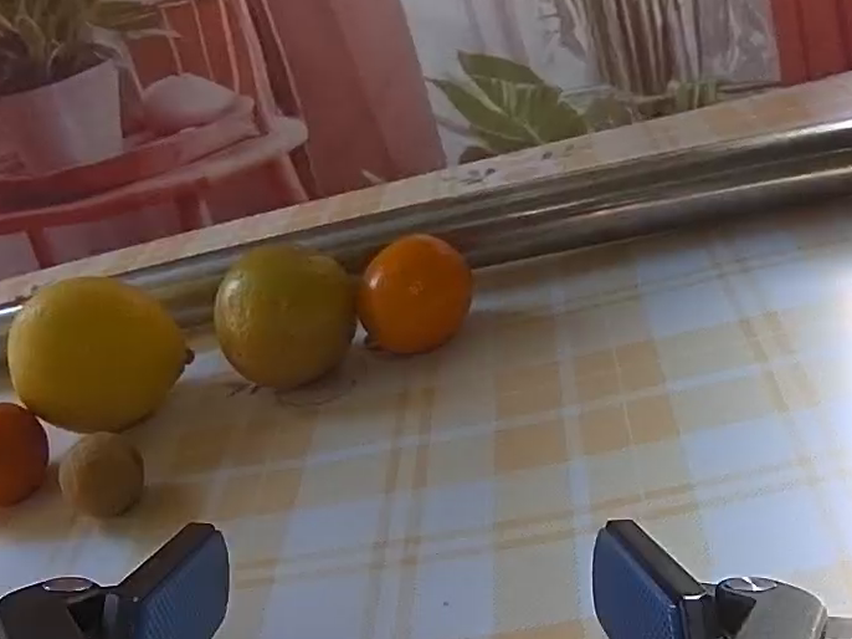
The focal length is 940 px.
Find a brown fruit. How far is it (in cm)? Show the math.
Location: (99, 474)
Edges: (101, 435), (101, 519)
Apparent size = 519 - 435 = 84 px
True size ~ 2.5 cm
Depth = focal length * true size / apparent size = 940 * 2.5 / 84 = 28.0 cm
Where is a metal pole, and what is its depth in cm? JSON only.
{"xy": [702, 188], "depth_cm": 31.9}
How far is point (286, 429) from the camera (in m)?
0.293
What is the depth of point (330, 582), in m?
0.225
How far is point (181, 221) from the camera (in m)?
0.845
